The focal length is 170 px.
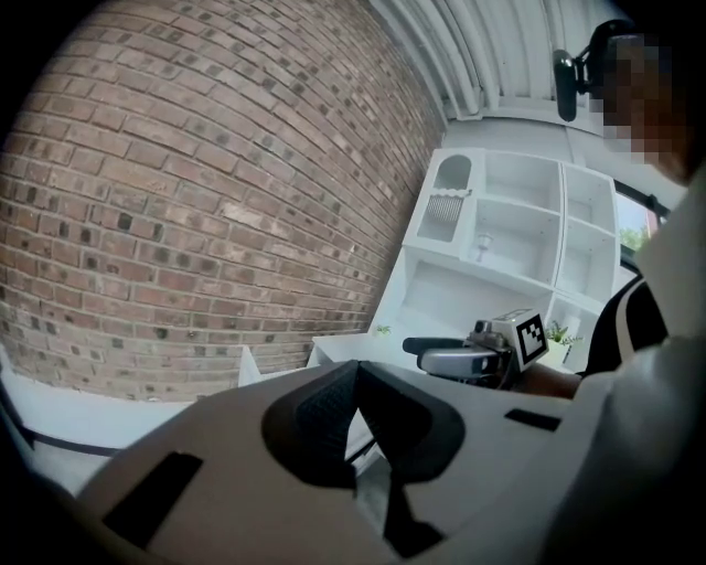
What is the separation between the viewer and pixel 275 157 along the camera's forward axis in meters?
0.416

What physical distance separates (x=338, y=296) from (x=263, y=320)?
37.1cm

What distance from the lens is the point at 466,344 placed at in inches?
8.91

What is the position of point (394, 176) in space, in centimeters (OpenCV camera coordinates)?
(21.9, -59.1, 82.2)

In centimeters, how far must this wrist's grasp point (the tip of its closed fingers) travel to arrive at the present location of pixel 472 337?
22.0

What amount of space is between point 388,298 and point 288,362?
24.11 inches

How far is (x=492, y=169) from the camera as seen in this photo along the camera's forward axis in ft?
2.253

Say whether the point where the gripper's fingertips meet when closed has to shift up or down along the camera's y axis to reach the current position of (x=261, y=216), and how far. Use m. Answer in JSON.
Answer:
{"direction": "up", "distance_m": 0.258}

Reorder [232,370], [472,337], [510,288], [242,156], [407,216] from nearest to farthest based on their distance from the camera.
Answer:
1. [472,337]
2. [242,156]
3. [232,370]
4. [510,288]
5. [407,216]

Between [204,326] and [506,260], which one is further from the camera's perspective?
[506,260]

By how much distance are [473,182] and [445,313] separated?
72.7 centimetres

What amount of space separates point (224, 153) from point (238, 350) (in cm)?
65.0

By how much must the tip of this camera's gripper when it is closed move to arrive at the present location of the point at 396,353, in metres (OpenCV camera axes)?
(0.196, 0.297, 0.657)

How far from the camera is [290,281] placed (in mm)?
611

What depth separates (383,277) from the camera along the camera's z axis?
106.7 centimetres

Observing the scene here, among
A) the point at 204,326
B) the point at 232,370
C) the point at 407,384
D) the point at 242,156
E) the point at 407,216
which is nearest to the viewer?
the point at 407,384

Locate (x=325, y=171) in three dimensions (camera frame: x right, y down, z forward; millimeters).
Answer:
(-109, -416, 553)

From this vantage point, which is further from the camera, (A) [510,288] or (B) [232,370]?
(A) [510,288]

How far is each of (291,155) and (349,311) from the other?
0.775 meters

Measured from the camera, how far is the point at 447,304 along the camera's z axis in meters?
0.905

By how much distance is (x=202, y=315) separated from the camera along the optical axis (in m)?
0.410

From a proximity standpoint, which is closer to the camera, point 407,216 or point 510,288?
point 510,288

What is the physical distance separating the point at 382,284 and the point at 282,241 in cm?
70.5

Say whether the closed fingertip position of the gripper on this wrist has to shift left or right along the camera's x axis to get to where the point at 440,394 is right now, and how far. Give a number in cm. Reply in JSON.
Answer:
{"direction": "right", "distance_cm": 2.8}

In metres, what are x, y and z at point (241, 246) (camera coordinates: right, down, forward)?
(-0.347, -0.109, 0.446)

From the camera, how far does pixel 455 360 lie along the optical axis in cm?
16.3

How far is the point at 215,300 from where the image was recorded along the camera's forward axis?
43.2 cm
